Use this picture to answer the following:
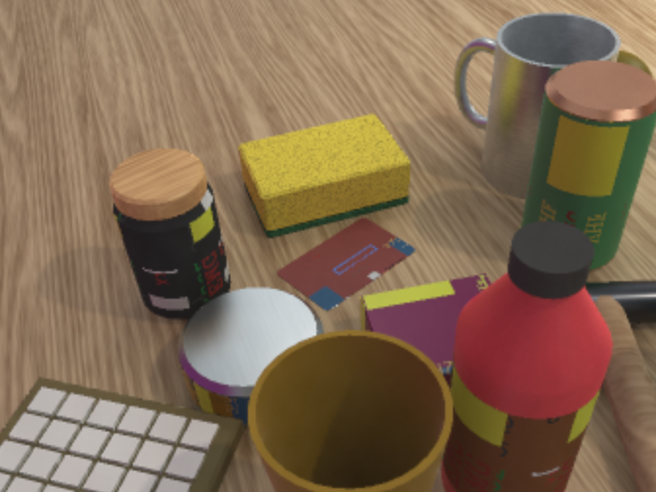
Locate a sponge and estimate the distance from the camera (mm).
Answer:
(325, 174), 529 mm

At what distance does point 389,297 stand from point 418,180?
16.3 cm

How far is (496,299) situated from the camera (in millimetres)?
291

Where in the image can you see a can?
(592, 149)

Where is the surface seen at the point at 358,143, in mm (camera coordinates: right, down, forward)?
(23, -76, 557)

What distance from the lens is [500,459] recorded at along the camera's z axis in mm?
317

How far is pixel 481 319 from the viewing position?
296mm

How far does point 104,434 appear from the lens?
15.45 inches

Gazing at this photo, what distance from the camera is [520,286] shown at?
27.6 cm

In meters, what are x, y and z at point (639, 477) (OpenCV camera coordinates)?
(0.156, 0.116, 0.357)

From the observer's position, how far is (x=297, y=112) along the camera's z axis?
670mm

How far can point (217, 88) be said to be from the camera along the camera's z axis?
71.0cm

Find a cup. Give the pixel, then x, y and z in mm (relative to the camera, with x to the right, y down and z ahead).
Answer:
[352, 438], at (12, 94, 350)

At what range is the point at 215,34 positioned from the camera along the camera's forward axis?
79.8cm
